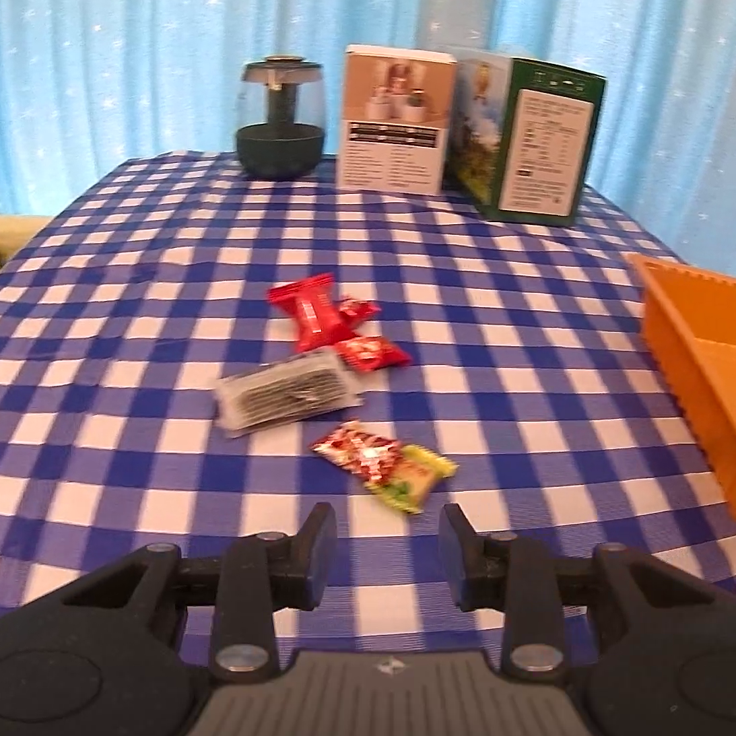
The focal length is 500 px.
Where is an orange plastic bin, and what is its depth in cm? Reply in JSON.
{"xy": [708, 325], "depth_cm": 41.8}
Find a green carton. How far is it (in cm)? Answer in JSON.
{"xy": [524, 118], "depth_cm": 48.6}
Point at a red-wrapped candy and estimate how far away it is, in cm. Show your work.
Position in the image: (363, 353)
Endpoints: (341, 358), (399, 347)
Size in the image = sqrt((399 - 341)^2 + (358 - 347)^2) = 59 px
Physical size ≈ 4.1 cm
Distance from the camera = focal length * physical size / size in the image = 500 * 4.1 / 59 = 34.7 cm
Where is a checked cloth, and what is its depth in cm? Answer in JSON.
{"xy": [64, 441], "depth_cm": 26.5}
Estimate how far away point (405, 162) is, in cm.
58.8
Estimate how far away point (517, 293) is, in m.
0.443
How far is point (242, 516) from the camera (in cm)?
24.7
